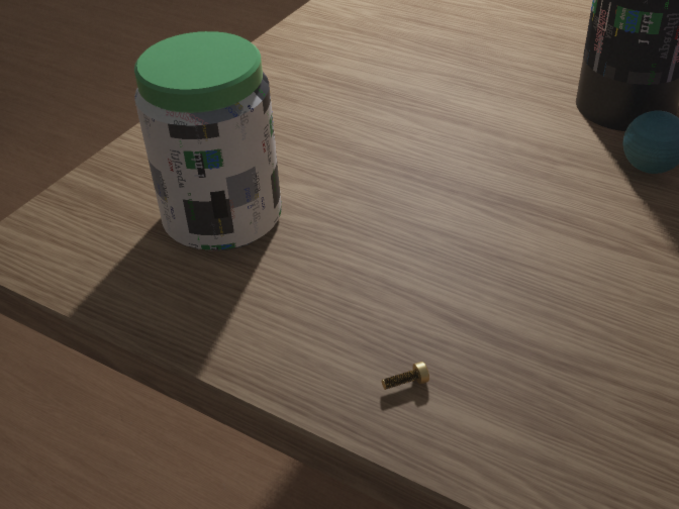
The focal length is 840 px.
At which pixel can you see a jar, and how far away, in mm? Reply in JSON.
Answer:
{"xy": [209, 138], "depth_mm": 479}

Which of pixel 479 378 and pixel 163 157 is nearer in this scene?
pixel 479 378

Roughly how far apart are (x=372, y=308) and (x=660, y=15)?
0.930ft

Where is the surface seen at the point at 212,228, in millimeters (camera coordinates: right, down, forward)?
(-78, -16, 521)

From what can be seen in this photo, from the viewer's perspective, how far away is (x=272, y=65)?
72.3 cm

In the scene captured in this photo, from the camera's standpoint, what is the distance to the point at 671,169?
573 millimetres

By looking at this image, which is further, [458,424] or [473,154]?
[473,154]

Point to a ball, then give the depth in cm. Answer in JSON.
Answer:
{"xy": [656, 141], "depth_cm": 55.8}

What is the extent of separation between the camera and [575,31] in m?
0.751

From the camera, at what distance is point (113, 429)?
1295 millimetres

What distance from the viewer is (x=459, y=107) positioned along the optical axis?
2.170 ft

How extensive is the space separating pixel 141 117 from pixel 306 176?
0.144 meters

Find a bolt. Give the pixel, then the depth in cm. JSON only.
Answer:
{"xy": [408, 376], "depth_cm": 44.6}

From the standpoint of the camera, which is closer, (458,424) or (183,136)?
(458,424)

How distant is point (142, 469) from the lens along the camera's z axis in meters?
1.239

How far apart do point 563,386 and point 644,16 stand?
27.5 cm

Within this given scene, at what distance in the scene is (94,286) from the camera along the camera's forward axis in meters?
0.520

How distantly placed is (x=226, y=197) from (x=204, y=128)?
50 millimetres

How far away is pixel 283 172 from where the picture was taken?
0.604m

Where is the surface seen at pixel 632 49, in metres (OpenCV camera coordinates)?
(0.204, -0.142, 0.587)
